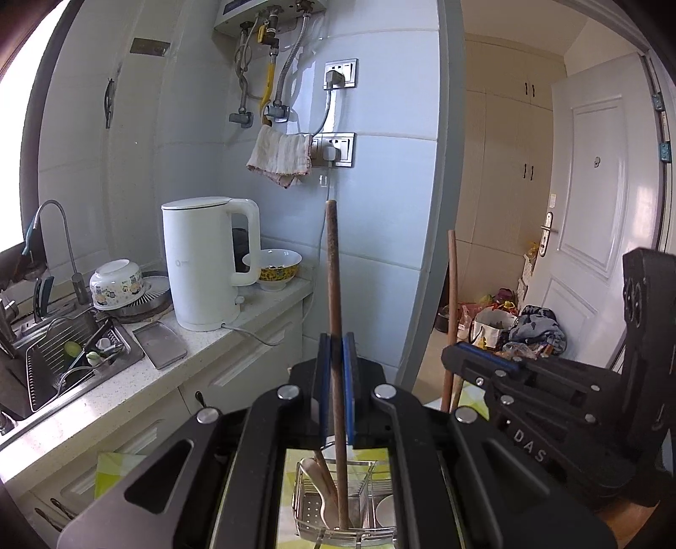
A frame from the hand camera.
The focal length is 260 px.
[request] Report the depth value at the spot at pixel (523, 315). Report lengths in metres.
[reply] 1.233 meters
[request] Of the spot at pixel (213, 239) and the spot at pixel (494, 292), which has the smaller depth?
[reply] the spot at pixel (213, 239)
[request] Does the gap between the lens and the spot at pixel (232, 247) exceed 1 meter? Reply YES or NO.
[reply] NO
